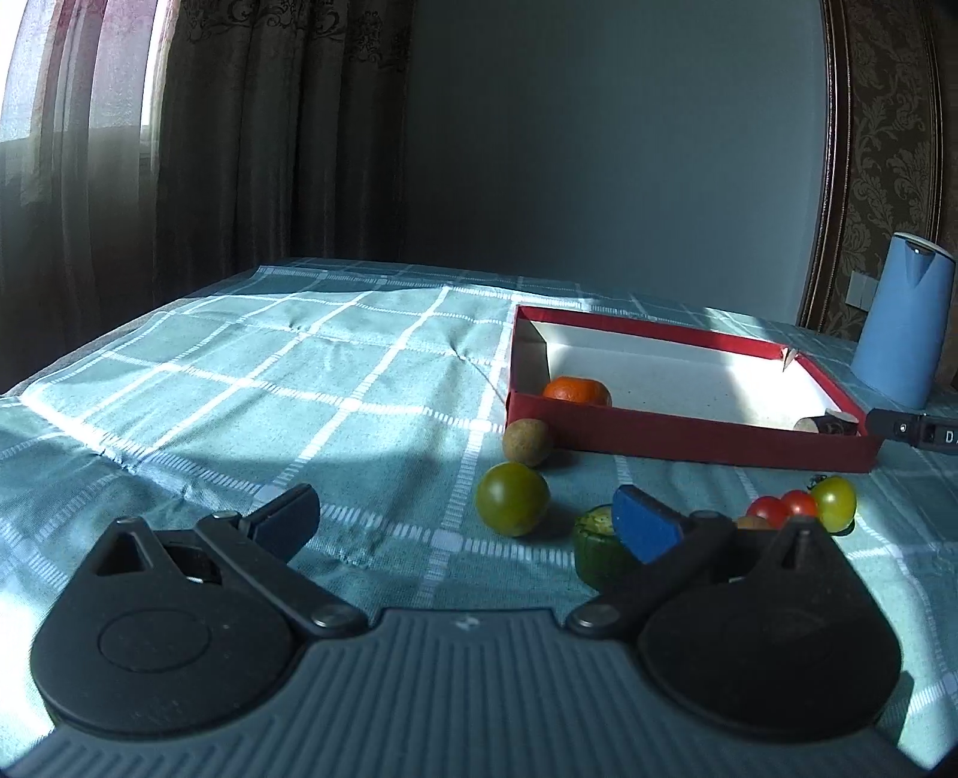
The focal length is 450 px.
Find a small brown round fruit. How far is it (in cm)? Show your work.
Position in the image: (527, 443)
Opposite edges: (502, 443), (553, 443)
Size in the image = 553 - 502 = 51 px
True size ≈ 2.8 cm
Depth = focal length · true size / size in the image = 450 · 2.8 / 51 = 24.7 cm
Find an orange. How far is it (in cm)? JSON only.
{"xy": [578, 389], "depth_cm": 26.6}
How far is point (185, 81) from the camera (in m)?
0.613
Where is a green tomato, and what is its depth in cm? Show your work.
Position in the image: (514, 500)
Opposite edges: (482, 477), (541, 520)
Size in the image = √((541 - 482)² + (520 - 477)²) = 73 px
True size ≈ 3.3 cm
Depth = focal length · true size / size in the image = 450 · 3.3 / 73 = 20.3 cm
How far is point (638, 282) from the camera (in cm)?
117.8
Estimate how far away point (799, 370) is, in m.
0.382
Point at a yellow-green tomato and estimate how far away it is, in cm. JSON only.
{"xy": [834, 501], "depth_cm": 18.9}
